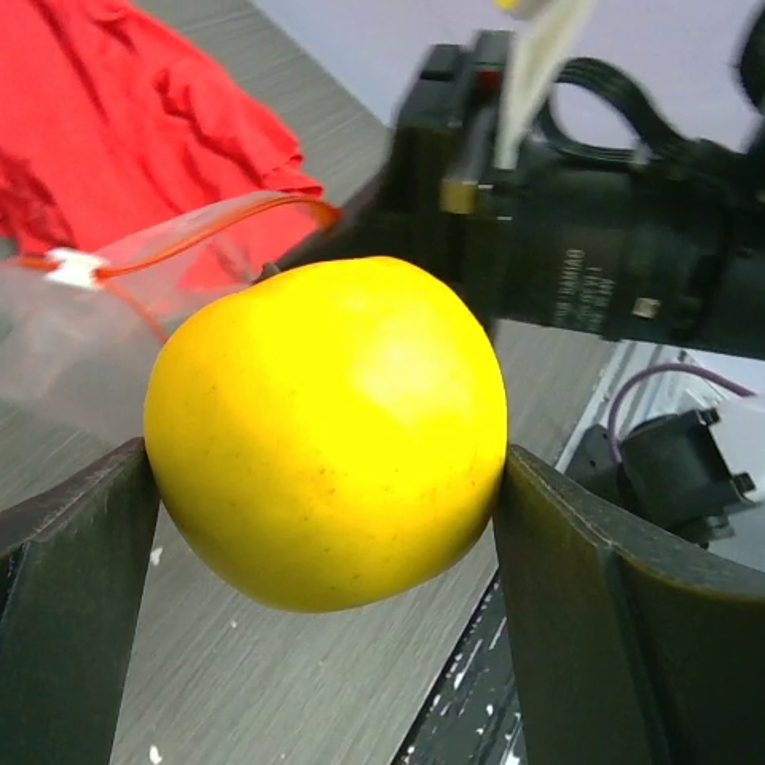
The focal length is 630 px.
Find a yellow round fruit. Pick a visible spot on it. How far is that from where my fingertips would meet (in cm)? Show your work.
Where the fingertips would meet: at (319, 456), depth ≈ 14.9 cm
Yellow round fruit: at (325, 431), depth ≈ 10.6 cm
Forward = object depth − fingertip depth = 10.6 − 14.9 = -4.3 cm
Right of the fingertips ≈ 0.2 cm
Down from the fingertips ≈ -0.9 cm
Total distance = √(forward² + right² + down²) = √((-4.3)² + 0.2² + (-0.9)²) = 4.4 cm
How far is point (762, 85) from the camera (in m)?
0.155
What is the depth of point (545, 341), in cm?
63.5
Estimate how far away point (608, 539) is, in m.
0.088
